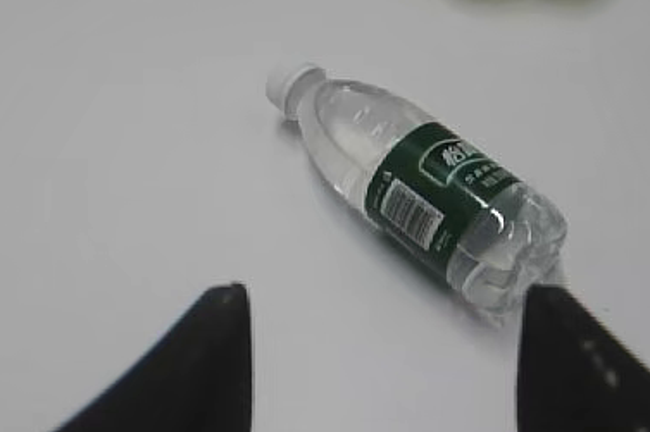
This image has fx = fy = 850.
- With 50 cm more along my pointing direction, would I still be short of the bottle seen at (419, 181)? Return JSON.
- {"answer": false}
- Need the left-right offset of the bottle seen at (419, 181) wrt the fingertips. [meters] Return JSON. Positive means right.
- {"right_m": 0.021}
